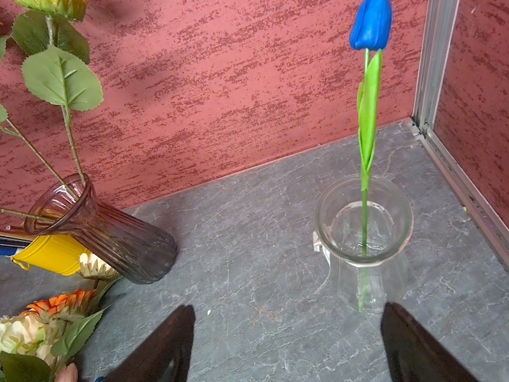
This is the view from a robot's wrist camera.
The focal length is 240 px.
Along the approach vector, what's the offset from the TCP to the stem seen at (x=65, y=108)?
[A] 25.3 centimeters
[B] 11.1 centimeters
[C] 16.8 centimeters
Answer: [A]
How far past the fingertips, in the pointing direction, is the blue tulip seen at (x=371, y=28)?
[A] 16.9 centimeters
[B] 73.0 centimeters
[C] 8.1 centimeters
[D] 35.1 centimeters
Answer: [A]
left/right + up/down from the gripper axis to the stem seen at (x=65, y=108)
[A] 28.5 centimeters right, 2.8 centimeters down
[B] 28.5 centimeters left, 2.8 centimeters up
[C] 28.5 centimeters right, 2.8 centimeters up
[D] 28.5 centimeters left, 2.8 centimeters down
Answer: [B]
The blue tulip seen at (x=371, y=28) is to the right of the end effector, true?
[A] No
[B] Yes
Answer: [B]
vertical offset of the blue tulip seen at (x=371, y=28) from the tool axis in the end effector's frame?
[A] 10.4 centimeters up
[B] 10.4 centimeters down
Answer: [A]
